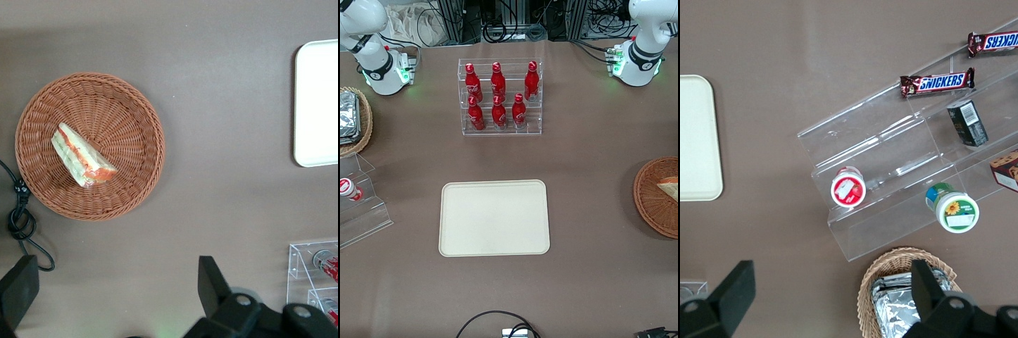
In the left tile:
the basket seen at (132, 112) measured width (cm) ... 29
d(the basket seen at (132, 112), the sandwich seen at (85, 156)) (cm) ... 14
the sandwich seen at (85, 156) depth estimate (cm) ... 49
